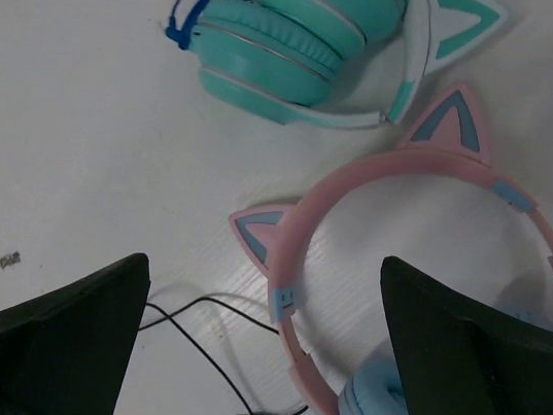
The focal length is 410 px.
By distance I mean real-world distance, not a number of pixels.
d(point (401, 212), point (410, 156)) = 1.8 in.
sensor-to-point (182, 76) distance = 12.1 in.
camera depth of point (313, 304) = 11.4 in.
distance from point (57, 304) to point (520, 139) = 10.0 in.
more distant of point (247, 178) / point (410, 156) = Point (247, 178).
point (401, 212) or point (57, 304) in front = Point (57, 304).
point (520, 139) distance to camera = 9.5 in.
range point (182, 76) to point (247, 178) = 3.7 in.
